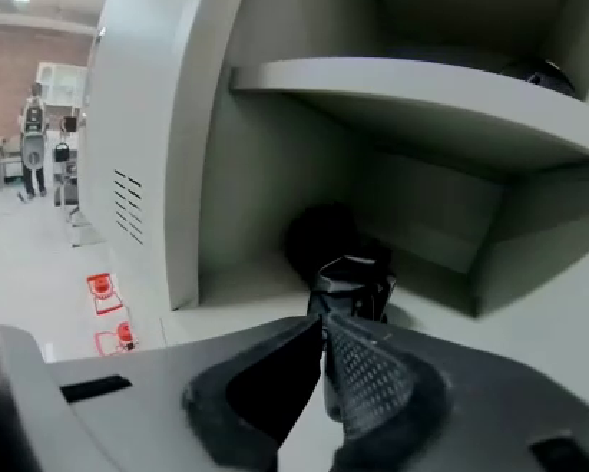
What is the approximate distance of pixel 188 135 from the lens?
129 millimetres

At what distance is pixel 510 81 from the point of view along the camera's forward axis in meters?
0.050

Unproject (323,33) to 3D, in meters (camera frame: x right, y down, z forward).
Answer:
(0.024, -0.225, 0.180)

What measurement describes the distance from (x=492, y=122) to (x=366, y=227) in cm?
39.6

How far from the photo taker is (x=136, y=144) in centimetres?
15.3

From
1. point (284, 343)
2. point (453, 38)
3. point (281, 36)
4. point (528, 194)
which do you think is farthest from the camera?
point (453, 38)

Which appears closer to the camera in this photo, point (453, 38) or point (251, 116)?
point (251, 116)

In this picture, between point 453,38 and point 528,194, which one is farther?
point 453,38

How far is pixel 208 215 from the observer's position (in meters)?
0.204

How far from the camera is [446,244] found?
36.0 centimetres

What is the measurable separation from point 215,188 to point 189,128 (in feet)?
0.244

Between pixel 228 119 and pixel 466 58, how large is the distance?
0.447 m

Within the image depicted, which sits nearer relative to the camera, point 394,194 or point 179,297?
point 179,297

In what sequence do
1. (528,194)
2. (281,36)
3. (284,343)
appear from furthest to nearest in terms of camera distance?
(528,194)
(281,36)
(284,343)

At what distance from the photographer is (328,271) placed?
17.7 cm

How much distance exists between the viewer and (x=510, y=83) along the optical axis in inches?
1.98

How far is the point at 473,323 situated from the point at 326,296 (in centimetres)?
22.0

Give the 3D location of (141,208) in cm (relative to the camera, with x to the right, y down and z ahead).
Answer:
(-13.2, -2.0, 17.0)

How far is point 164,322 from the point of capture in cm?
19.9

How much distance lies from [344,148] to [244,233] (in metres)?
0.215

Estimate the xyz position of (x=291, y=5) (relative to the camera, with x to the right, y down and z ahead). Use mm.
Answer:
(-12, -212, 137)

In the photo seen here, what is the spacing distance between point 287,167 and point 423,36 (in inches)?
15.52

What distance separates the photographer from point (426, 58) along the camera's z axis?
0.290 metres
